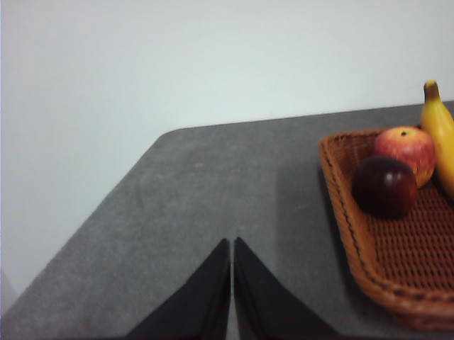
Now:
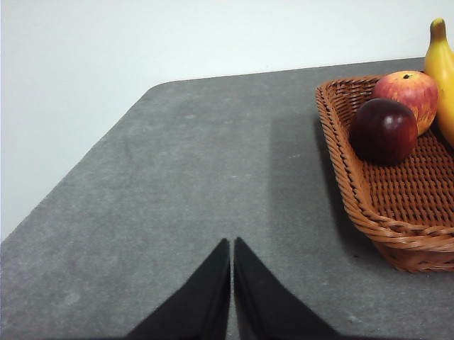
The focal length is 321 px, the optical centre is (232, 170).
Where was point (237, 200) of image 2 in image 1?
hidden
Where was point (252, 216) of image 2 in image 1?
hidden
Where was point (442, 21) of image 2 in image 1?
[434, 83]
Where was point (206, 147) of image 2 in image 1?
[214, 197]
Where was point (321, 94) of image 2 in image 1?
[324, 148]
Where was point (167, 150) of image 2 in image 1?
[178, 200]
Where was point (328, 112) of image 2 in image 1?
[331, 168]
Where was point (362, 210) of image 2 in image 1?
[366, 272]
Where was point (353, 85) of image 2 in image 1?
[354, 138]
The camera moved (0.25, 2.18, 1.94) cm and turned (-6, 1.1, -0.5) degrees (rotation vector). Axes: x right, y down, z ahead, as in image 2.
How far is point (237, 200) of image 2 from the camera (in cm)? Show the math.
In image 1: hidden, so can't triangulate
Depth ≈ 34.1 cm
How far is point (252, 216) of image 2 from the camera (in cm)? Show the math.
In image 1: hidden, so can't triangulate
Depth ≈ 31.8 cm
